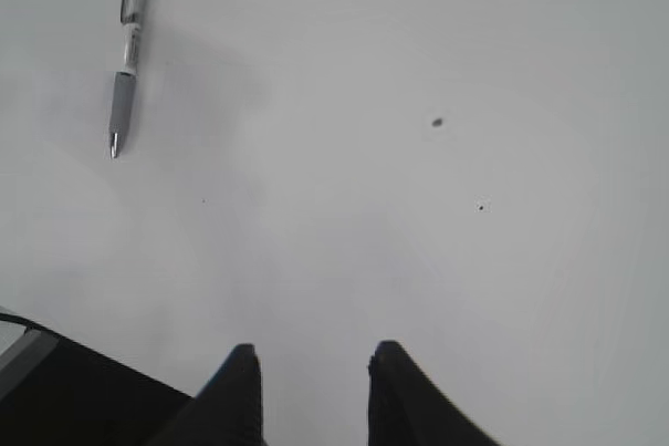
Q1. Aligning with the pen at column 125, row 93. Lateral correction? Vertical correction, in millimeters? Answer in a sentence.
A1. Lining the jaws up with the pen at column 125, row 93 requires a translation of 117 mm to the left and 15 mm up.

Q2. Would the pen at column 125, row 93 remain out ahead of the end effector after it moves 200 mm forward? Reply YES or NO.
A2. YES

